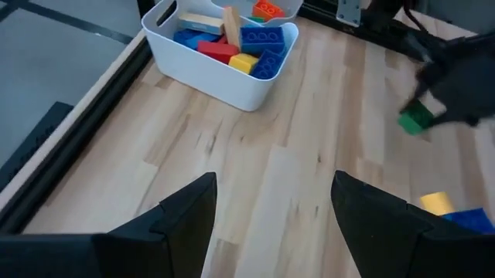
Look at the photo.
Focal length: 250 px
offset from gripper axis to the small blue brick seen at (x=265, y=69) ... right: 1.1 cm and up: 3.0 cm
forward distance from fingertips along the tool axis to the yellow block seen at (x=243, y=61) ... 25.5 cm
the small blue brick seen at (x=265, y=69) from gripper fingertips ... 27.3 cm
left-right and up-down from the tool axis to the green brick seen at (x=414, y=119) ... right: 22.5 cm and down: 3.6 cm
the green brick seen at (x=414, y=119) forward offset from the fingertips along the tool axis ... 24.8 cm
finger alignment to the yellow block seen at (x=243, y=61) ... left: 2.0 cm and up: 4.2 cm
